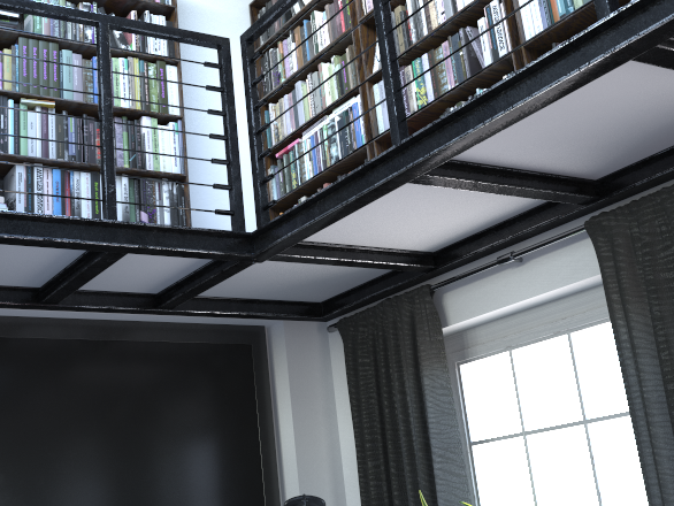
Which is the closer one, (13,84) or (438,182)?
(438,182)

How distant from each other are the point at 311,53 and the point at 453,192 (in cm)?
157

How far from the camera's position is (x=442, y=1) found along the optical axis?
13.4 ft

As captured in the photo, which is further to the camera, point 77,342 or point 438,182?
point 77,342

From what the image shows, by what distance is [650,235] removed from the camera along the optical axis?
133 inches

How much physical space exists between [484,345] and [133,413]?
5.10 ft

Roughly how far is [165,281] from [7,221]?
1.08 metres

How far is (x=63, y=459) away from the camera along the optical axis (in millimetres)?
4262

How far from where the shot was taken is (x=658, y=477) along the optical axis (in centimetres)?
328

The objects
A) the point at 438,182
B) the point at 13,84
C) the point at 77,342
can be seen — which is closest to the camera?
the point at 438,182

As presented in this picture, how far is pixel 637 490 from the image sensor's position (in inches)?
145

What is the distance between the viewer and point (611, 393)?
3.80 metres

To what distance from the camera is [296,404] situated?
485 centimetres

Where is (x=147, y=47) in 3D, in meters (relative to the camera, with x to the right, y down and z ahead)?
(-0.87, -0.95, 4.62)

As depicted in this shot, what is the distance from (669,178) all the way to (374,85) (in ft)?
4.70

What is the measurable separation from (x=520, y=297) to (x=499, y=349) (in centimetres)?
33

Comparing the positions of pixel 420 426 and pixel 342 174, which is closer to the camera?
pixel 420 426

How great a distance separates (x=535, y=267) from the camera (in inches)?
155

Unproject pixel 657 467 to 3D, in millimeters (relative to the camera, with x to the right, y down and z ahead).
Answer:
(983, 659, 3285)

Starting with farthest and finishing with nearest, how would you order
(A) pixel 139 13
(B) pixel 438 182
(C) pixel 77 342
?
(A) pixel 139 13
(C) pixel 77 342
(B) pixel 438 182

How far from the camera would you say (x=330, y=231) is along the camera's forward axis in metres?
3.88

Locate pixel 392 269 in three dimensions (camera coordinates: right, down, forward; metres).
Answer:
(0.23, 0.07, 4.26)

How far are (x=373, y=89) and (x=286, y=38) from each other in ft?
3.05
